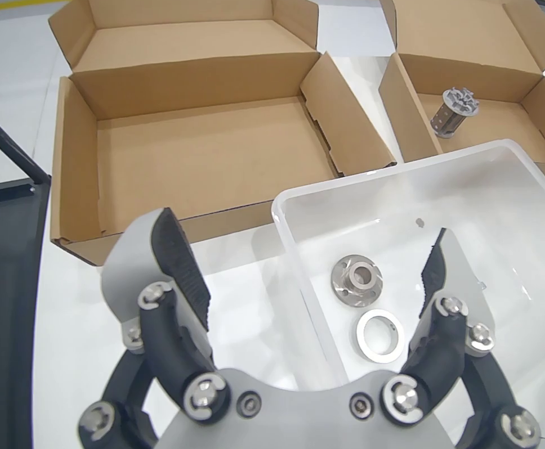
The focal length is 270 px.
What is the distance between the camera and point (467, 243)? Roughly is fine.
Approximately 13 inches.
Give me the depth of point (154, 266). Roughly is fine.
Approximately 3 inches.
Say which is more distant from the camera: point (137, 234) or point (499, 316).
Point (499, 316).
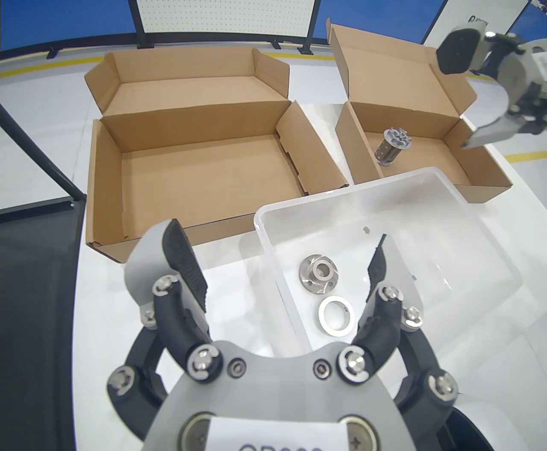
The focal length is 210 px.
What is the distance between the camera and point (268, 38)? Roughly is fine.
Approximately 62 inches.
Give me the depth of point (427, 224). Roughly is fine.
Approximately 13 inches.
